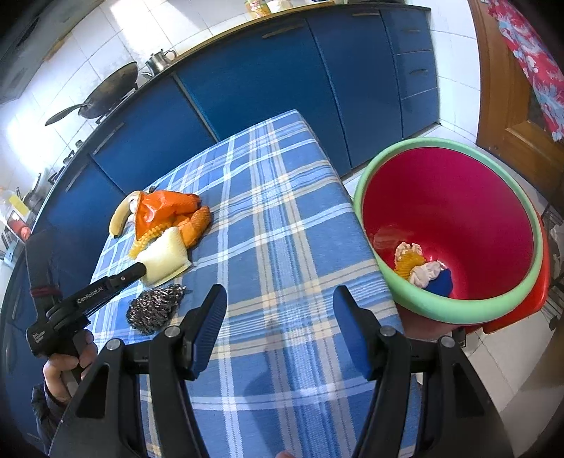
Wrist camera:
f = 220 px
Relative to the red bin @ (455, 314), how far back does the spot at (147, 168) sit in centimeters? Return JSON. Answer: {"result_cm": 48.9}
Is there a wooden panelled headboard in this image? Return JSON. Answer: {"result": false}
